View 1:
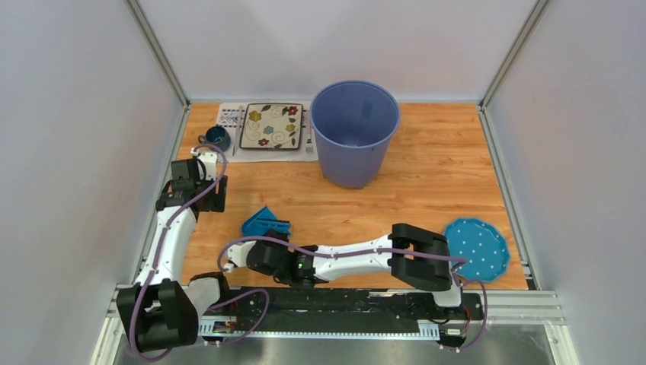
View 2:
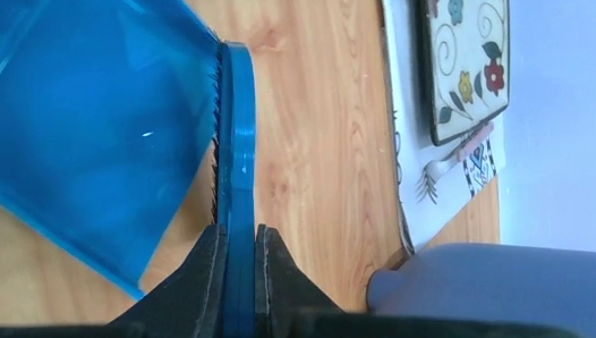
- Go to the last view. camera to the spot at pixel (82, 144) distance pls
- 19.7 centimeters, roughly.
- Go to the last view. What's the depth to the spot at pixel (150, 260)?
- Its depth is about 22.6 centimeters.
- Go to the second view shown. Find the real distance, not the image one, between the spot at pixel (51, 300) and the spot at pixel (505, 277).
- Best guess: 31.7 centimeters.
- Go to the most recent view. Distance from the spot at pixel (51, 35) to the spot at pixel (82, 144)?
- It's about 4.5 centimeters.
